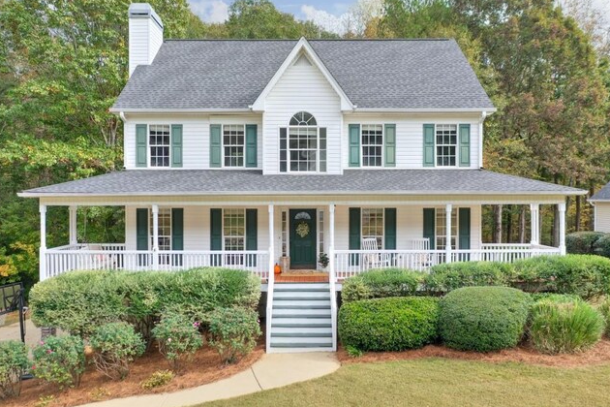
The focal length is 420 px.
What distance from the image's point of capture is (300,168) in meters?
14.6

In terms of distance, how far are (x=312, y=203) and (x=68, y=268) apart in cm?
765

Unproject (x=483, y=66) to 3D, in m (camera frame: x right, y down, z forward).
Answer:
(11.40, -8.74, 26.47)

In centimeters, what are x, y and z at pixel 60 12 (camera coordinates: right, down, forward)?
(-1128, -882, 1924)

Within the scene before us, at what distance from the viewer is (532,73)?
25.5 metres

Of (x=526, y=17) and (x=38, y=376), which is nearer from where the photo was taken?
(x=38, y=376)

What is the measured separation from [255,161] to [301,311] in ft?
20.1

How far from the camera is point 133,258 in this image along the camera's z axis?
44.3ft

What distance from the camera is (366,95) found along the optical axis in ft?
50.2

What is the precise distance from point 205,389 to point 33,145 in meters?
15.9

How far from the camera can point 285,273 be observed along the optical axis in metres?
13.9

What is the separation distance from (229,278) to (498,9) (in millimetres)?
25329

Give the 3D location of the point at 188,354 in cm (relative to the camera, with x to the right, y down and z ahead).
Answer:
(-264, 340, 940)

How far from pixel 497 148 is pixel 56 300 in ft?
74.1

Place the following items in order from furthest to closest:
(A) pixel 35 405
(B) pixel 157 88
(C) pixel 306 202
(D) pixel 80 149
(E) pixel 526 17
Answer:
(E) pixel 526 17 → (D) pixel 80 149 → (B) pixel 157 88 → (C) pixel 306 202 → (A) pixel 35 405

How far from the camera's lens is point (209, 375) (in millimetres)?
8904

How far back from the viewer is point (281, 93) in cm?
1425

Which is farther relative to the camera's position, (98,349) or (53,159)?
(53,159)

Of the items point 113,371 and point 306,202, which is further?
point 306,202

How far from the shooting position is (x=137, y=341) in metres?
9.31

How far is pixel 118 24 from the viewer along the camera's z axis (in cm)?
2074

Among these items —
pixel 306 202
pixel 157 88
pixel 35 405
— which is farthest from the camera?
pixel 157 88

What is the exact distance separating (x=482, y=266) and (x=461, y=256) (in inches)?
100
